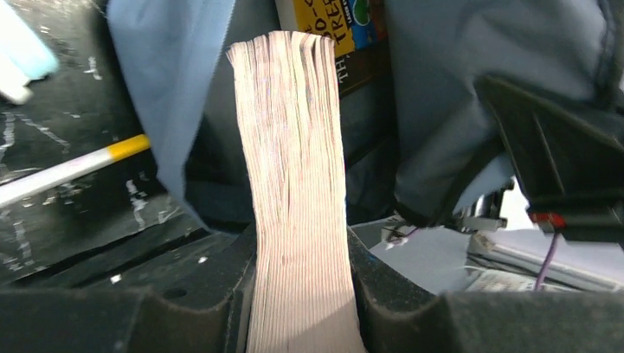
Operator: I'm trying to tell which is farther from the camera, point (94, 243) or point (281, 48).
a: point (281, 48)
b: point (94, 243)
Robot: b
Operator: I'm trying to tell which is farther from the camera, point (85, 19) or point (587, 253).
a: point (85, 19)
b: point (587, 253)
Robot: b
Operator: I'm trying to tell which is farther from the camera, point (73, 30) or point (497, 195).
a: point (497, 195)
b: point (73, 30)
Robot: a
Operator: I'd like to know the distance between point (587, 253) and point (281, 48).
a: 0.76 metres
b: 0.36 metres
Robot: a
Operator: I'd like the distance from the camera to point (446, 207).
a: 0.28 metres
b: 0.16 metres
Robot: a
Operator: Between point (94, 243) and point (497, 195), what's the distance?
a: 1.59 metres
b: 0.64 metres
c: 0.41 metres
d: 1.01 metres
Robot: c
